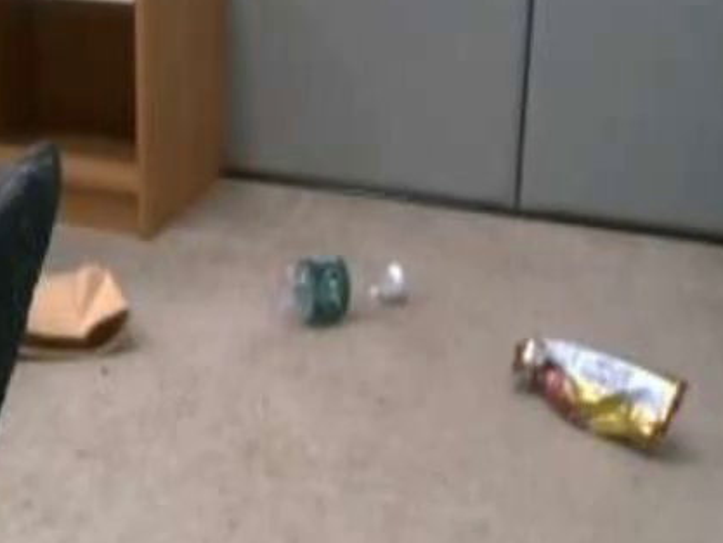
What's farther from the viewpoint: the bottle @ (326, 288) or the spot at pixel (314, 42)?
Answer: The spot at pixel (314, 42)
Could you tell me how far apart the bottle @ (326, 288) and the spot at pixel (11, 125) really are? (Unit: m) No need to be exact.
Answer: ~0.77 m
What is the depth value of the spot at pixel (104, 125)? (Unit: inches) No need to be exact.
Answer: ~63 in
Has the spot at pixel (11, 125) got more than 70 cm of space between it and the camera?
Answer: Yes
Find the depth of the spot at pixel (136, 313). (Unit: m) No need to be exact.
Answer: ~1.11 m
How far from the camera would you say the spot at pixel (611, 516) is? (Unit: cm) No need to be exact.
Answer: ~81 cm
